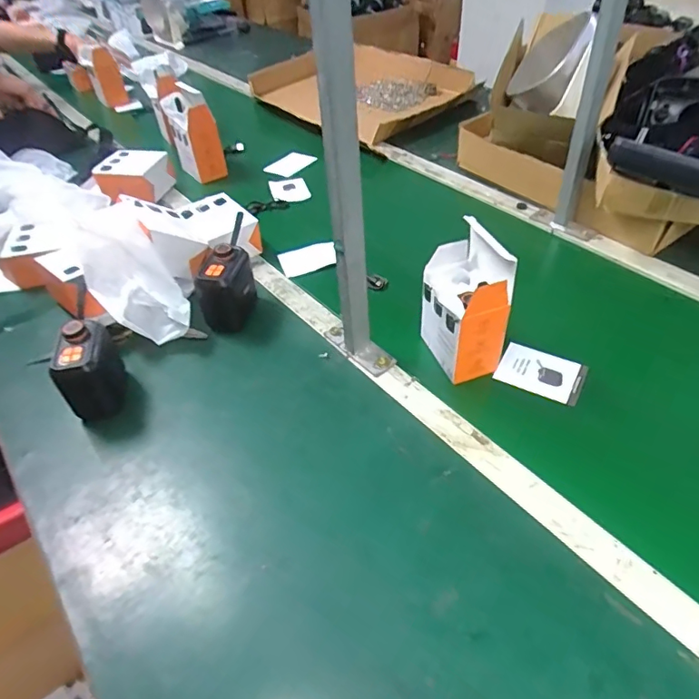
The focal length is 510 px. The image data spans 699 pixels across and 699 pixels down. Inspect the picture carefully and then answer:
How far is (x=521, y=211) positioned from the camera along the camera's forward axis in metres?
0.89

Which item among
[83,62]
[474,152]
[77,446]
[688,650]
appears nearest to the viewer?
[688,650]

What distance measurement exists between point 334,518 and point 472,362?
243mm

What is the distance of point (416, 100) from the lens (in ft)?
4.01

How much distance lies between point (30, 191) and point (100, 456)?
0.51 metres

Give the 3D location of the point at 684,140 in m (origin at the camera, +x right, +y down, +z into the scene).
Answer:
(0.454, -0.283, 0.696)

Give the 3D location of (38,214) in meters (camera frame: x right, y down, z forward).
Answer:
(-0.497, -0.216, 0.822)

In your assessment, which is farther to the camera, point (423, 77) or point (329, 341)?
point (423, 77)

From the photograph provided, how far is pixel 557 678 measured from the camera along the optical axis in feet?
1.34

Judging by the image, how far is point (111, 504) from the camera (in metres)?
0.54

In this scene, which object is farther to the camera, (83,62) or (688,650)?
(83,62)

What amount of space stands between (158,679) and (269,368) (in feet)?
1.18

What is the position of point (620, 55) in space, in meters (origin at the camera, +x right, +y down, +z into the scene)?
(0.437, -0.473, 0.829)

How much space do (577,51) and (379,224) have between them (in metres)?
0.42

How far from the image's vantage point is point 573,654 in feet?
1.37

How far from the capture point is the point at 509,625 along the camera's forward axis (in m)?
0.43

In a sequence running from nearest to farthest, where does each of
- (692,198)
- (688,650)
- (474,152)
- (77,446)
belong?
(688,650) → (77,446) → (692,198) → (474,152)

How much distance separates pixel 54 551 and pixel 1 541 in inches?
18.31

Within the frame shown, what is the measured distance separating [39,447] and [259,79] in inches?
40.95

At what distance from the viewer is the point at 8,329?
72.9 cm

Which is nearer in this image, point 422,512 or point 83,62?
point 422,512

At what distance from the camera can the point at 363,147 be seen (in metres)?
1.06

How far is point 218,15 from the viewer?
171.9cm
